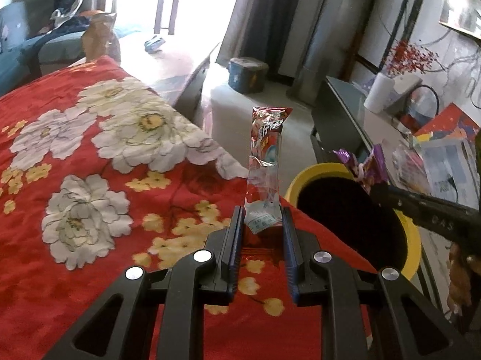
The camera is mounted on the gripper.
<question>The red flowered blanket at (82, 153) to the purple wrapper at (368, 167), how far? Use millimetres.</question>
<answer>I get 333 mm.</answer>
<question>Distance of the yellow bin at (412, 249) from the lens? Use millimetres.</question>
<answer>It's roughly 312 mm from the lens.</answer>
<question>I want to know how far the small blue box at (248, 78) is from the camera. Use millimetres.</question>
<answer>Close to 1711 mm.</answer>
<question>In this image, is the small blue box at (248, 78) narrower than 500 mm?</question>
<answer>yes</answer>
